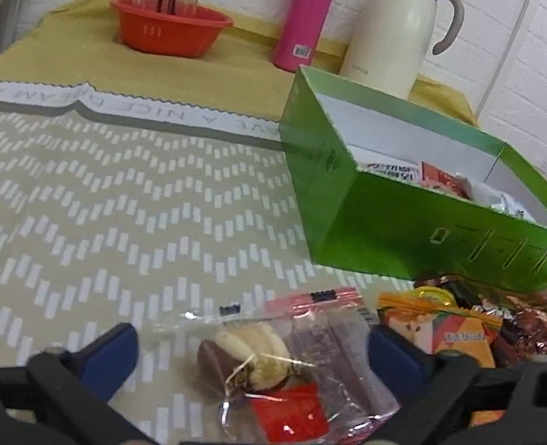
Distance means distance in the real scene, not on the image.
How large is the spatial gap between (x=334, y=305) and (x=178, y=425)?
10.5 cm

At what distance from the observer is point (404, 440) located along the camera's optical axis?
0.204 feet

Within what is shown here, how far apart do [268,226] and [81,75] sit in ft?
0.931

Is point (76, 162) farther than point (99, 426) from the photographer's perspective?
Yes

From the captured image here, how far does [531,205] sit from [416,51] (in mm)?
361

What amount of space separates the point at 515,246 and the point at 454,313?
0.329ft

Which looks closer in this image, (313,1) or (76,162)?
(76,162)

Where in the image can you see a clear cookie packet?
(276, 377)

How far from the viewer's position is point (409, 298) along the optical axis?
21.8 centimetres

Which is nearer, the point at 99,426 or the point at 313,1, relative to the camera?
the point at 99,426

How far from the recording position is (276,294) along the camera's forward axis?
22.5 cm

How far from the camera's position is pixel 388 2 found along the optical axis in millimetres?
602

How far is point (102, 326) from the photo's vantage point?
17.2 centimetres

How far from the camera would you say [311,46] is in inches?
25.47

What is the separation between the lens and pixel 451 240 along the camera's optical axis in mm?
253

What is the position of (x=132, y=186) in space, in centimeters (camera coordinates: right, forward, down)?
(-9.3, 26.3, -2.4)

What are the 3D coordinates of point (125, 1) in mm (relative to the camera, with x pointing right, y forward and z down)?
(-213, 520, -323)

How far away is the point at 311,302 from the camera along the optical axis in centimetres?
21.9

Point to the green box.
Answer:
(416, 215)
